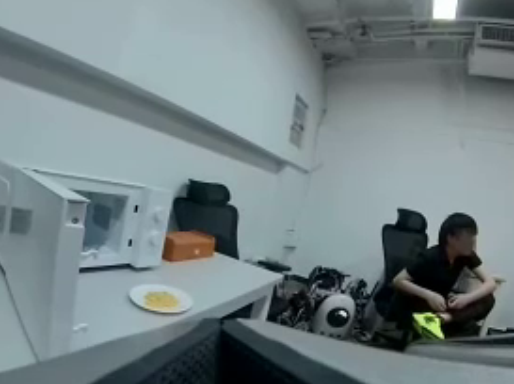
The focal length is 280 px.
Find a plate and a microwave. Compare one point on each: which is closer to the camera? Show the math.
Plate: at (160, 300), depth: about 65.1 cm
Microwave: at (95, 219), depth: about 89.5 cm
Depths: 65.1 < 89.5
Closer: plate
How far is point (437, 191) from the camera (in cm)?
280.9
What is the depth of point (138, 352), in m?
0.079
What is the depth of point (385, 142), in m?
3.208
